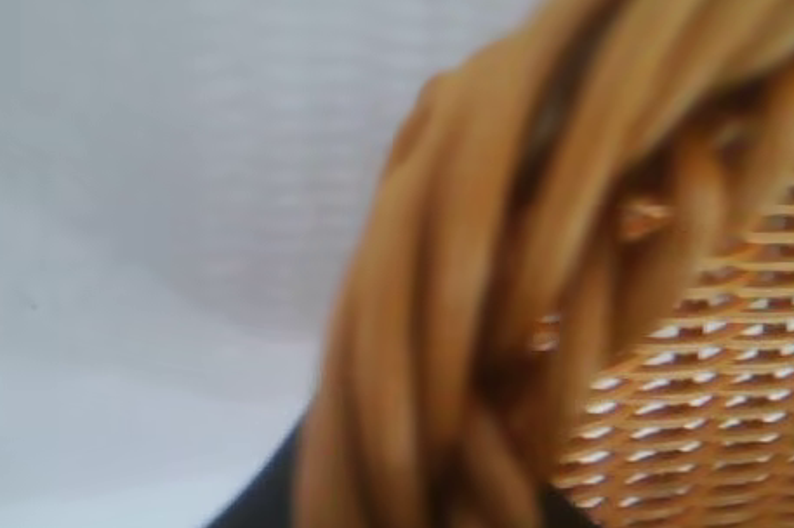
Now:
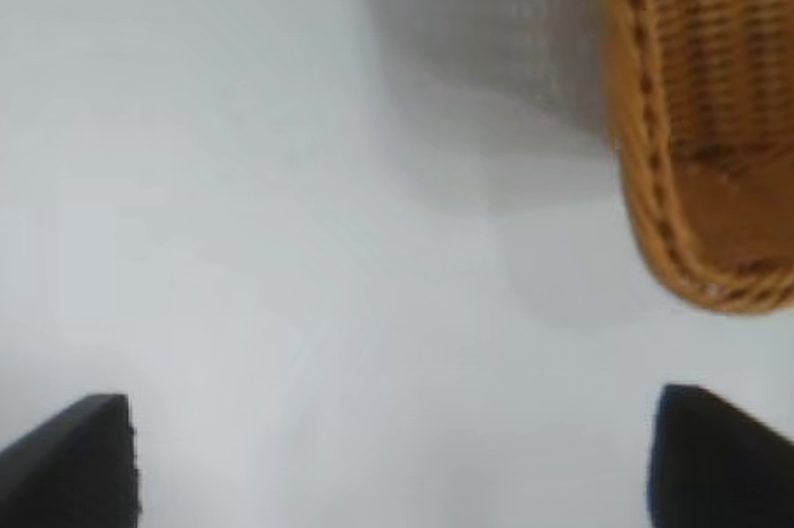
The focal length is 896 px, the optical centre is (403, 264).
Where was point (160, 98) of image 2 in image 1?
out of view
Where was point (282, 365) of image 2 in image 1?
out of view
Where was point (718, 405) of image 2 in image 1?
on the gripper
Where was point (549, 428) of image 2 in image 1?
out of view
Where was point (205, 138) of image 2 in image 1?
out of view
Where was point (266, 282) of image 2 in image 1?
out of view
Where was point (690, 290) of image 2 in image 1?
out of view
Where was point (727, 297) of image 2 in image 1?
out of view
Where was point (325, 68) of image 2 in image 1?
out of view
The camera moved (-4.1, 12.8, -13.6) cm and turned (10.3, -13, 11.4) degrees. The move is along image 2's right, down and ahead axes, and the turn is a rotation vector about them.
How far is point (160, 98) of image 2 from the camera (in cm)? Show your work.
Same point in image 1: out of view, so can't triangulate
Depth ≈ 32.1 cm
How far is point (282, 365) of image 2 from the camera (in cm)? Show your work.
Same point in image 1: out of view, so can't triangulate
Depth ≈ 34.8 cm
